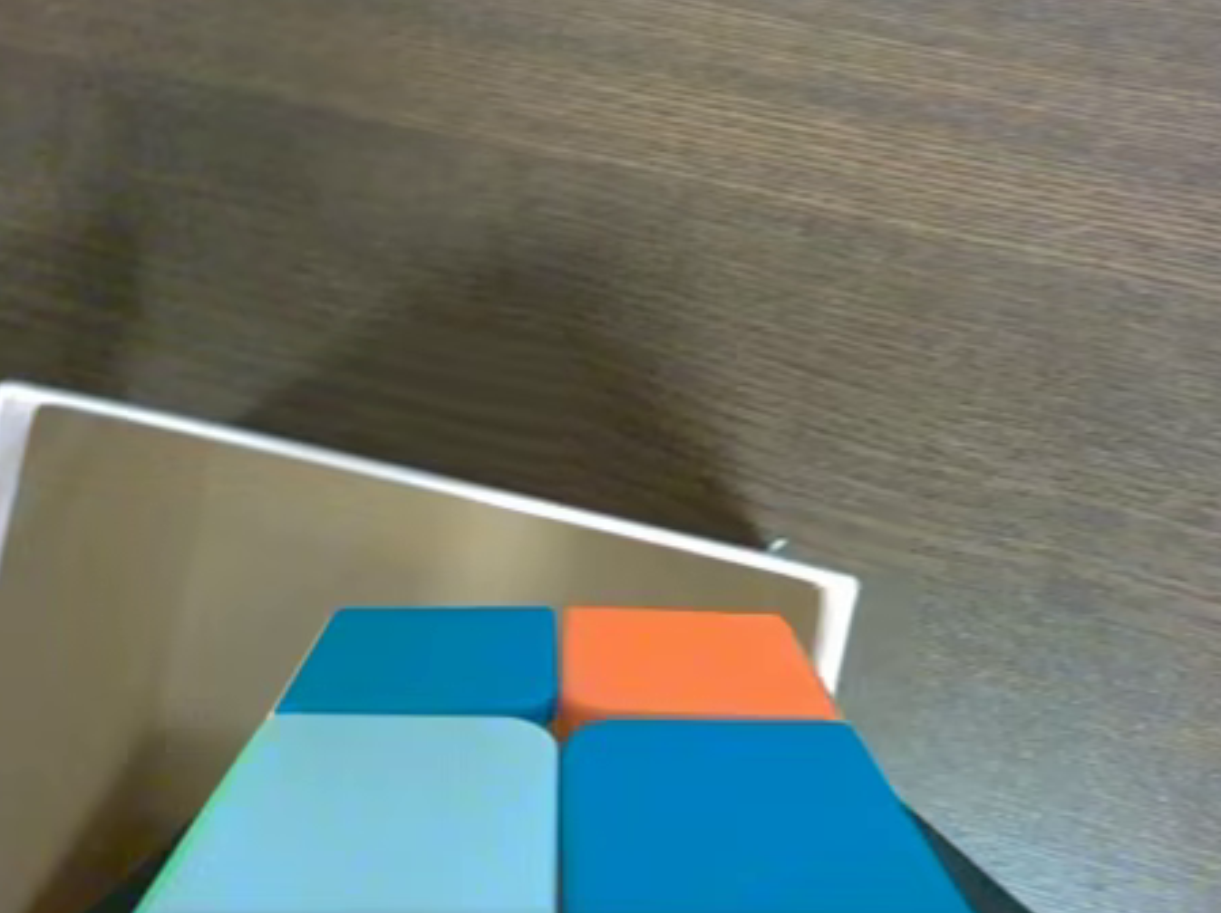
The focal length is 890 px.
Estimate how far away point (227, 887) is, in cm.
6.0
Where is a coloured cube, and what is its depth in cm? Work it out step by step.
Position in the image: (746, 851)
Endpoints: (561, 839), (923, 839)
Apparent size = 923 − 561 = 362 px
Actual size ≈ 2.7 cm
Distance from the camera = focal length × actual size / apparent size = 890 × 2.7 / 362 = 6.6 cm
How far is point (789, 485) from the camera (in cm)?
27.7
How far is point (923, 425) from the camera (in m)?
0.275
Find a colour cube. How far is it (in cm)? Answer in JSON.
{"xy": [414, 832], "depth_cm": 6.5}
